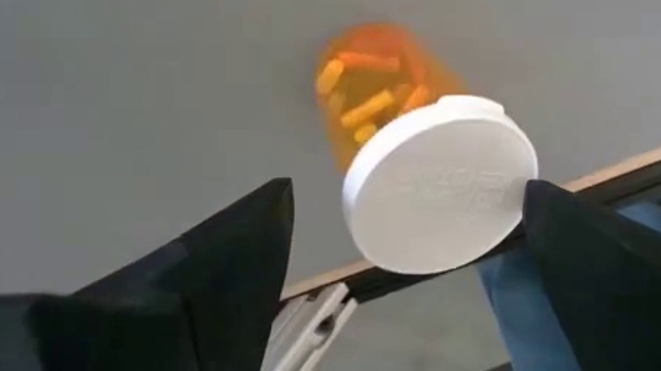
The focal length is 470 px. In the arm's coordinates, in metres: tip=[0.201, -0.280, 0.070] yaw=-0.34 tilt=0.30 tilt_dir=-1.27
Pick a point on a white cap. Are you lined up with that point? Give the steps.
White cap: pixel (442, 169)
Going straight down, the gripper lands at: (411, 198)
Offset right in the picture ≈ 0.004 m
Offset up in the picture ≈ 0.015 m
Picture right, in the arm's axes = (cos(yaw), sin(yaw)) = (cos(-0.34), sin(-0.34)) = (0.943, -0.333)
Picture up, in the arm's axes = (-sin(yaw), cos(yaw)) = (0.333, 0.943)
Move = offset right · picture right + offset up · picture up = 0.004 · (0.943, -0.333) + 0.015 · (0.333, 0.943) = (0.009, 0.013) m
New position = tip + move = (0.201, -0.280) + (0.009, 0.013) = (0.210, -0.267) m
Length of the move = √(0.009² + 0.013²) = 0.016 m
Lined up (within 0.02 m)? 0.016 < 0.02, so yes
